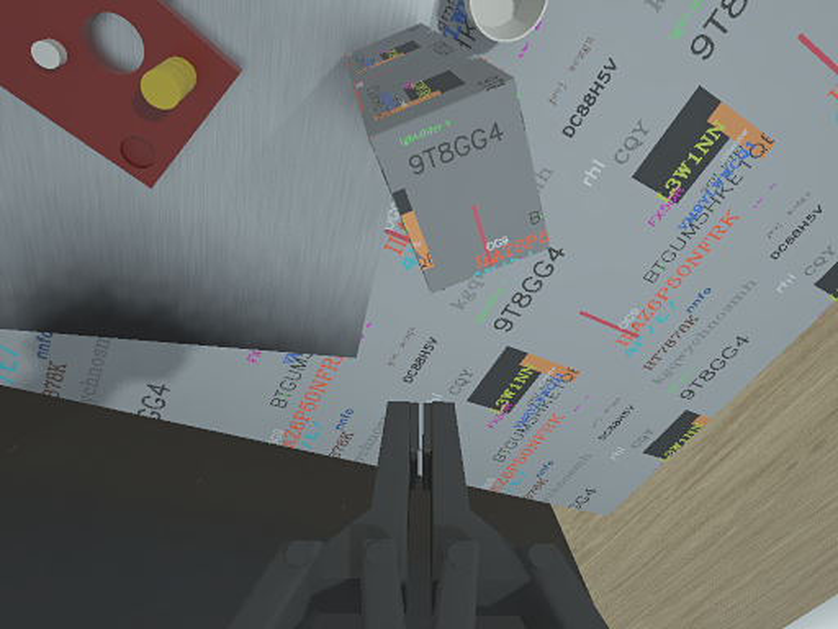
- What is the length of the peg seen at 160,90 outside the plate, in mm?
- 60mm.
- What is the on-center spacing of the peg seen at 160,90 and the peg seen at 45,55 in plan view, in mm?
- 89mm.
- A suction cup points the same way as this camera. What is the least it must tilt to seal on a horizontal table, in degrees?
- 36 degrees.
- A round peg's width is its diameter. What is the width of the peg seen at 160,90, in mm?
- 26mm.
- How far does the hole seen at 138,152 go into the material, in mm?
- 8mm.
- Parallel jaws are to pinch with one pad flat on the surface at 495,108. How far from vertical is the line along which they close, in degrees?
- 0 degrees.
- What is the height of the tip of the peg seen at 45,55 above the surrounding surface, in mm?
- 14mm.
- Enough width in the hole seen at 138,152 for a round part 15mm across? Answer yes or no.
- Yes.
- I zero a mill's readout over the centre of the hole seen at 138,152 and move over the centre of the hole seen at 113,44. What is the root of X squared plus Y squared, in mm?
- 83mm.
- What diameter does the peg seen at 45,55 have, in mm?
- 18mm.
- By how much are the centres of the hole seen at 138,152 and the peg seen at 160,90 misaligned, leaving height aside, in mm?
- 78mm.
